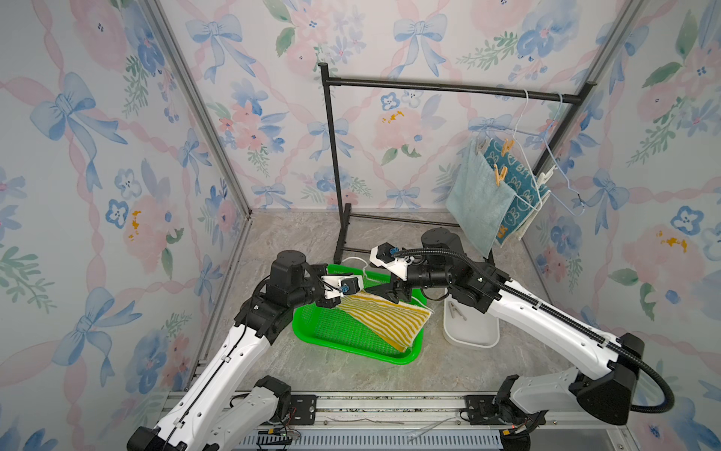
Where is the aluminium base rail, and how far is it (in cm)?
(319, 422), 74.9 cm
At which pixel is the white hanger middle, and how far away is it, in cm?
(529, 163), 70.2 cm
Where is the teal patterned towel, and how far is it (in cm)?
(507, 164), 85.3 cm
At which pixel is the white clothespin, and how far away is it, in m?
(543, 177), 0.749 m
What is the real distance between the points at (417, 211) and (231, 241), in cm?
80.8
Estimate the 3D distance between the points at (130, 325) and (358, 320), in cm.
57.8
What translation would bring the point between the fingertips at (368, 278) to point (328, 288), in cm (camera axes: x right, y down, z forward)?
-9.1, 1.7, -4.0
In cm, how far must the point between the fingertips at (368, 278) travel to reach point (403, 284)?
10.6
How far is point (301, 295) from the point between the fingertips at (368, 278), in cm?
16.6
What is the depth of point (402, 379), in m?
0.812
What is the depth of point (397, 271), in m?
0.575
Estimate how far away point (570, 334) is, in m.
0.435
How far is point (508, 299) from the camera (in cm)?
47.9
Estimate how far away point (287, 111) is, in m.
0.935
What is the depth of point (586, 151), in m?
0.883
